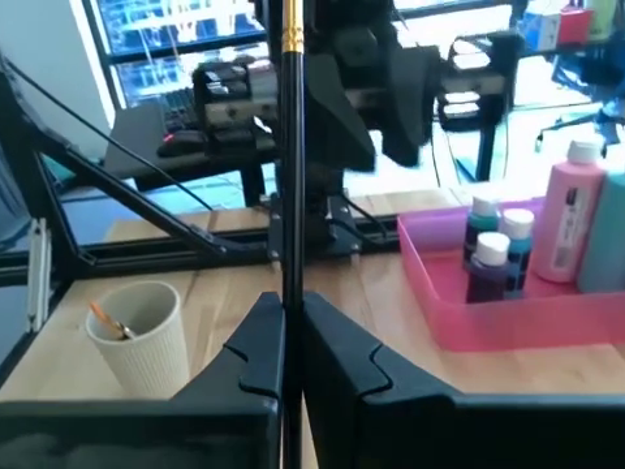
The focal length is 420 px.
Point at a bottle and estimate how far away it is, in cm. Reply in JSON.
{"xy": [577, 175], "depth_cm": 41.3}
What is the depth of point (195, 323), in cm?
50.8
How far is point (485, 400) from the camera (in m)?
0.035
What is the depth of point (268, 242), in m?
0.596
